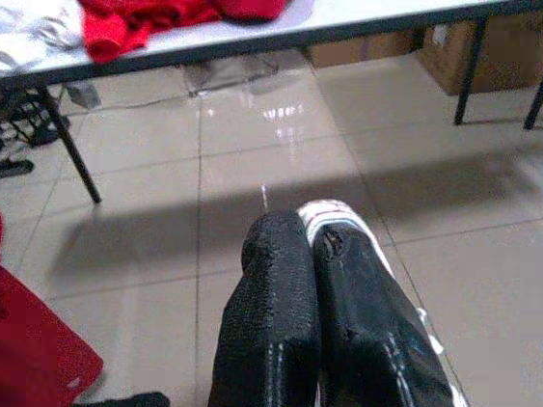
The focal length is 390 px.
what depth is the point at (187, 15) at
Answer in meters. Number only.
0.454
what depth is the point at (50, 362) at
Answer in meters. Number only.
0.567
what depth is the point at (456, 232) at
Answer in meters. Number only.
1.054
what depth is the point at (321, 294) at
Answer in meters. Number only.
0.069
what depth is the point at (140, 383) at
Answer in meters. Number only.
0.848
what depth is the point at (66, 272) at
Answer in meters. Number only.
1.067
